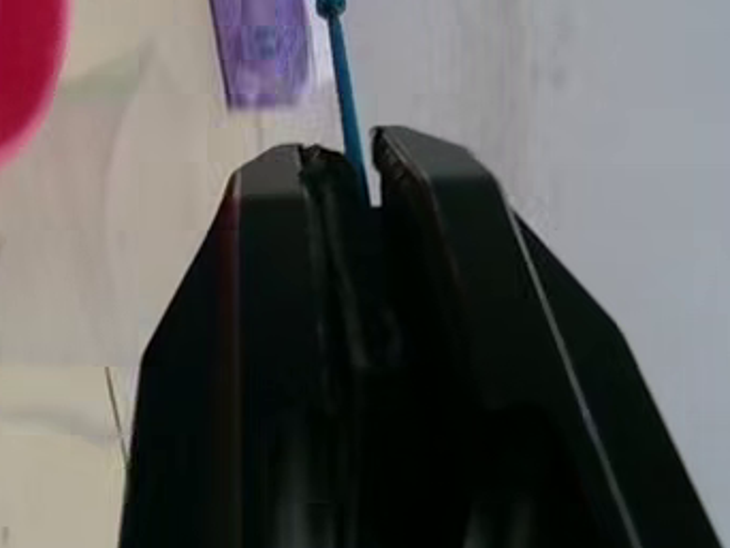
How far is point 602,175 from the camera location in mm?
756

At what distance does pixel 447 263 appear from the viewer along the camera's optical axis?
6.7 cm

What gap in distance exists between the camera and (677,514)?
0.219 ft

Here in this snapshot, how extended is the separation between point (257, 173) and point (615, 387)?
0.120ft

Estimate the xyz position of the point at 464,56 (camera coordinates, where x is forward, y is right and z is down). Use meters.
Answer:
(0.747, 0.088, -0.196)

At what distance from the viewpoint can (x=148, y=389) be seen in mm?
65

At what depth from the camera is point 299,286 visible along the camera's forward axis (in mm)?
67

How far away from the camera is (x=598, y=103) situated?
735mm

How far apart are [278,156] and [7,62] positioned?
5.04 inches

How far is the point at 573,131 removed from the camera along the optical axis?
2.473 feet

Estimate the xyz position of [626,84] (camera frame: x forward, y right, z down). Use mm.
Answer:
(723, 221, -163)

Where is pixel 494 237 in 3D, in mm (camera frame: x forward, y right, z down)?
(69, 10, -3)

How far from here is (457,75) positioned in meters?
0.753

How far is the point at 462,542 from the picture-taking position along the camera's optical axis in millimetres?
67
